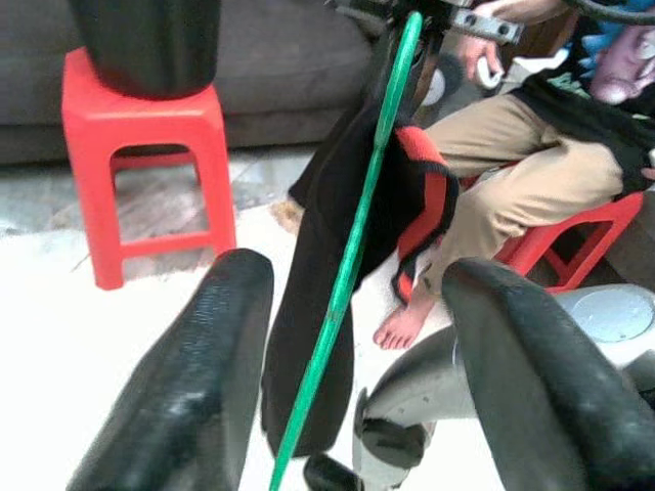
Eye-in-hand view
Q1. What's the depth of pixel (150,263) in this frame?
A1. 39.0 inches or so.

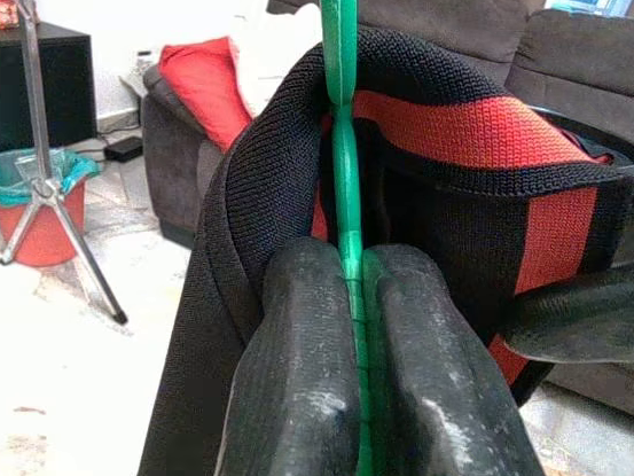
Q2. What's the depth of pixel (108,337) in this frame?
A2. 39.7 inches or so.

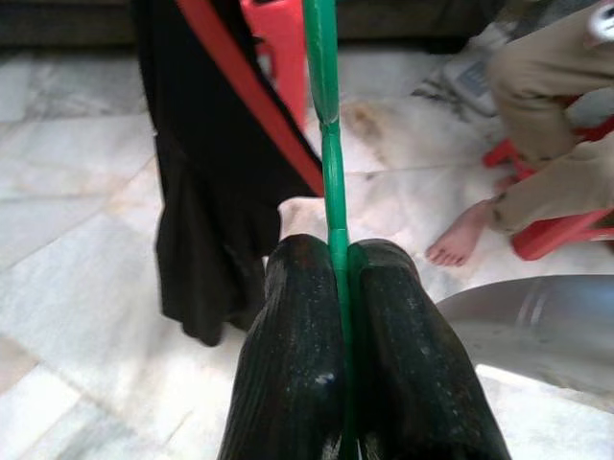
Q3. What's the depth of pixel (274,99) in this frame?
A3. 9.4 inches or so.

